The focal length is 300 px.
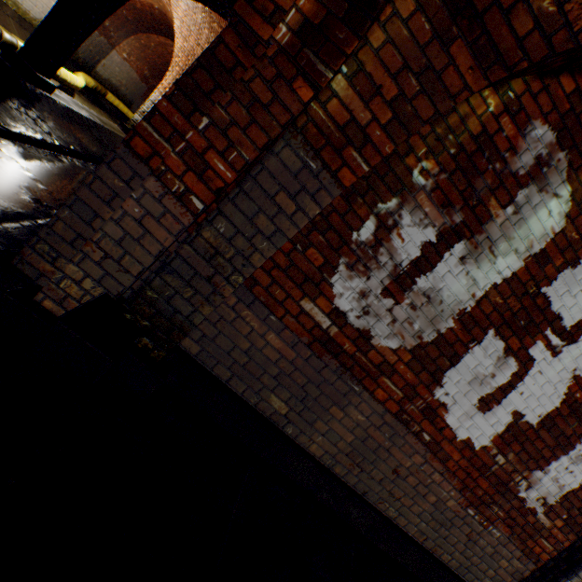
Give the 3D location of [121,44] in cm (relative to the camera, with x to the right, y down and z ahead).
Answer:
(-802, -1167, 1415)

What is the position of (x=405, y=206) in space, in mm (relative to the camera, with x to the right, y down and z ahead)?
(804, -593, 2106)

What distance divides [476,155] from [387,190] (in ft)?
2.17

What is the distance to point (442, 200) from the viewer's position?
2125 mm

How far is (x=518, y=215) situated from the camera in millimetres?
2221

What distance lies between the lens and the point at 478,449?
277cm

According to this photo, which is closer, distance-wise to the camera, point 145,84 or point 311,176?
point 311,176

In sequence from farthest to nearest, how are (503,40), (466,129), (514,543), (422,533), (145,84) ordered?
(145,84), (514,543), (422,533), (466,129), (503,40)

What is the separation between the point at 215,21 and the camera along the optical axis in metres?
8.57

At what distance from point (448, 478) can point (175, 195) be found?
3.38 m

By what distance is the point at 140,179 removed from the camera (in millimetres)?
1923

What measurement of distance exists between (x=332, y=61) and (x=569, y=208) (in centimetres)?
205

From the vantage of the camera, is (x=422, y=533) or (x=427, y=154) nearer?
(x=427, y=154)

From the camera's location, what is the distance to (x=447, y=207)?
7.03 feet

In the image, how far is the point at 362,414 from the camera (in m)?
2.52

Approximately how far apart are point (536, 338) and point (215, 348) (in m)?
2.65

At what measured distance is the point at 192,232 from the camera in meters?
1.99

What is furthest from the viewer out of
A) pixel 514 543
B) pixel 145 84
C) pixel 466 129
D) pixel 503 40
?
pixel 145 84

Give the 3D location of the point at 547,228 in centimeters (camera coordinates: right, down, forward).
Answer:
(195, -47, 227)

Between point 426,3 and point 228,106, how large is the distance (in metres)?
1.15

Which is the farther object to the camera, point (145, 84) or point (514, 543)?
point (145, 84)

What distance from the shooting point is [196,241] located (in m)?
1.82

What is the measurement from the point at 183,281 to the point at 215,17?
1009 centimetres
